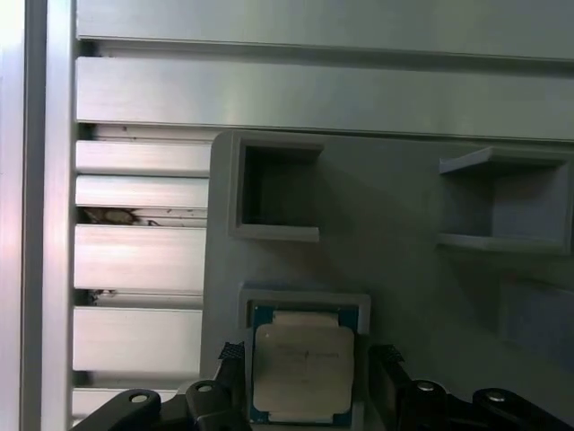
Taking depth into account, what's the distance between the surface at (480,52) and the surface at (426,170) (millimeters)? 66mm
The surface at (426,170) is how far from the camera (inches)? 6.5in
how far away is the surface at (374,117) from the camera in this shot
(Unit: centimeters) 17.2cm
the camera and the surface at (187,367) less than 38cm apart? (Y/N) Y
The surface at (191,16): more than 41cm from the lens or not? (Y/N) N
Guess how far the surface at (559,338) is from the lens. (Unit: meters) 0.136m
